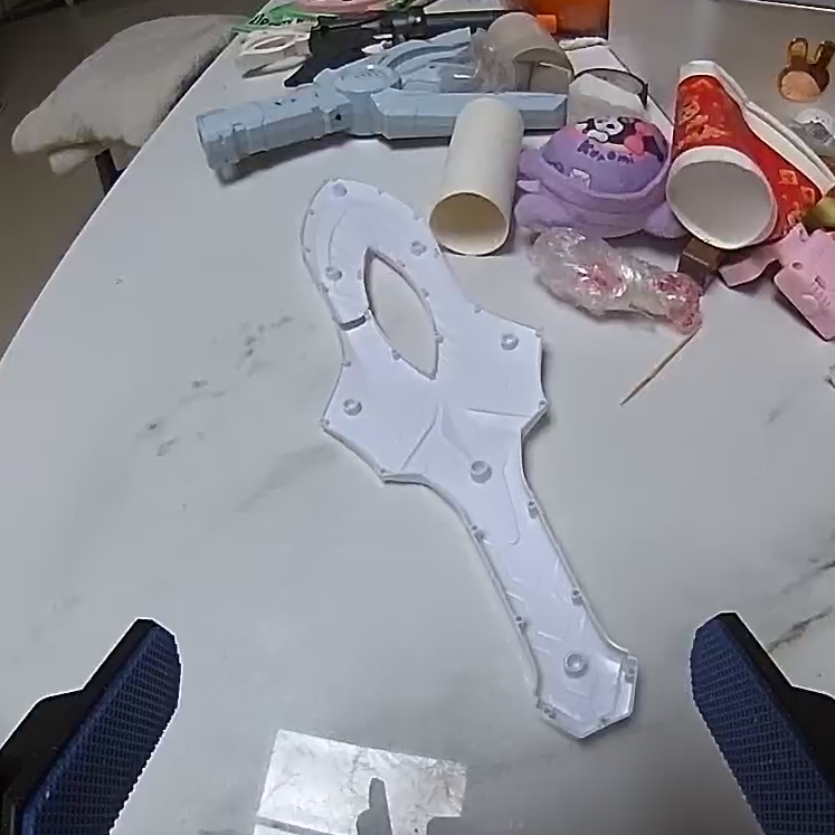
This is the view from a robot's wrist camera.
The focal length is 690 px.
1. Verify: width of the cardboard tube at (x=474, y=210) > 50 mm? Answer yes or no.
no
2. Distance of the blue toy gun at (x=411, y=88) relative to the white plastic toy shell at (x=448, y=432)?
~248 mm
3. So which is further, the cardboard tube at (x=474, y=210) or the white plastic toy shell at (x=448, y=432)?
the cardboard tube
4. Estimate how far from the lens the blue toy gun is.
~389 mm
